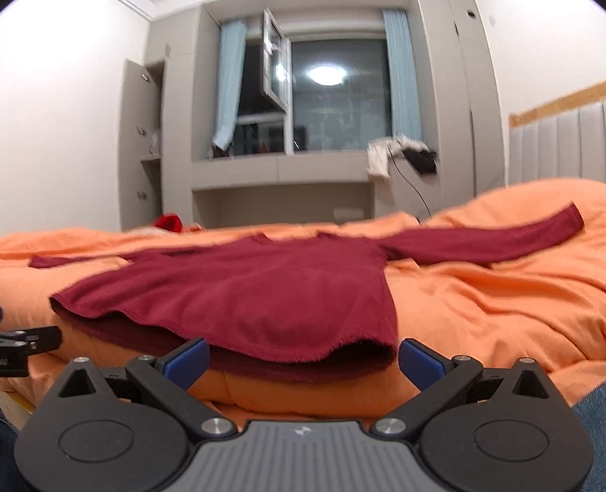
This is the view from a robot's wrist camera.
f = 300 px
(1) which is deeper point x=406, y=91 or point x=478, y=202
Solution: point x=406, y=91
(2) which is deeper point x=393, y=154 or point x=371, y=389
Solution: point x=393, y=154
(3) which is deeper point x=271, y=157 or point x=323, y=97
Solution: point x=323, y=97
(4) What's the depth to point x=189, y=60?
Solution: approx. 1.92 meters
(5) Please give distance of point x=323, y=97 from point x=189, y=60.
Solution: approx. 1.31 meters
